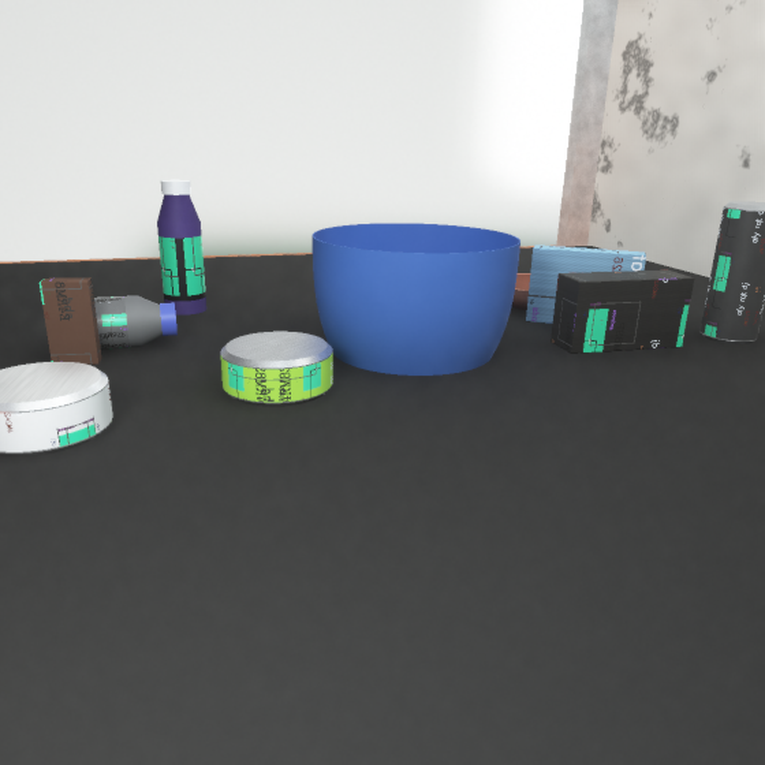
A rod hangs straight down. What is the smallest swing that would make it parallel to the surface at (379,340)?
~13°

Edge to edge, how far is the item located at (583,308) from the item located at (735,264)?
~4.2 centimeters

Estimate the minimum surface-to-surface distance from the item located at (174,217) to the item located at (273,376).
~21.0 centimeters

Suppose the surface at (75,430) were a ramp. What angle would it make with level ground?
~90°

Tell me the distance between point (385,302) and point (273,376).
~11.1 centimeters

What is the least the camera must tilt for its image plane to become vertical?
~20°

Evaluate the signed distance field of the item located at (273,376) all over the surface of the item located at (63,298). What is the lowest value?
~12.3 centimeters

